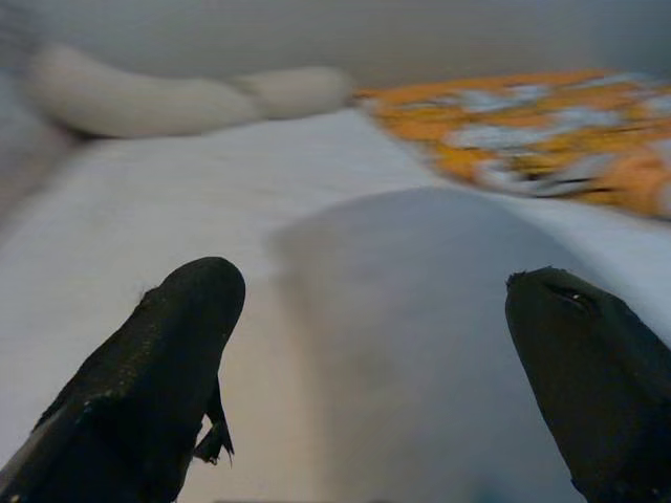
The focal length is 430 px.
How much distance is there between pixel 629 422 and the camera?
6.3 centimetres

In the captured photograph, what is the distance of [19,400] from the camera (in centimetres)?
37.1

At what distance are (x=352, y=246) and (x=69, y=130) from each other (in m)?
0.95

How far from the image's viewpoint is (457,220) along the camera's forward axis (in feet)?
1.03

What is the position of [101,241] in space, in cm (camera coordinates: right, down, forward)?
(-33.3, -1.6, 60.3)

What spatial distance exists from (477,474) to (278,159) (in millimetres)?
735

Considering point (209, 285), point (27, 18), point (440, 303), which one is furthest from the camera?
point (27, 18)

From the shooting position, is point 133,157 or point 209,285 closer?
point 209,285

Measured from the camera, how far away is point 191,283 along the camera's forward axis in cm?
8.5

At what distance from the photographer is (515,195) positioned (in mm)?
664

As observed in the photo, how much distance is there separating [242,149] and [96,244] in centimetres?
38.5

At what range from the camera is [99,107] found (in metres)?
0.93

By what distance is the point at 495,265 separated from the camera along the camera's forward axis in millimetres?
272

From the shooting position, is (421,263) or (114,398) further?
(421,263)

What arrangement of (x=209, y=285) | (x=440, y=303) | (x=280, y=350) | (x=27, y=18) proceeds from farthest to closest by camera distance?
(x=27, y=18), (x=280, y=350), (x=440, y=303), (x=209, y=285)

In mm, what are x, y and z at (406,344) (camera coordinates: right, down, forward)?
(34, 47, 219)

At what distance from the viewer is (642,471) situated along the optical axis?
6.1 cm

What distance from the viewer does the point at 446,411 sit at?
19.8 centimetres

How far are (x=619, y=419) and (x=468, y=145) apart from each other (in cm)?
81.9

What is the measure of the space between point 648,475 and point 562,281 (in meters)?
0.04

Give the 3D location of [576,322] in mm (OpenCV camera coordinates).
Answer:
(42, 12, 76)

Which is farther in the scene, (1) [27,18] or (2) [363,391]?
(1) [27,18]

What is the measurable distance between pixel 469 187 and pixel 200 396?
2.238 feet
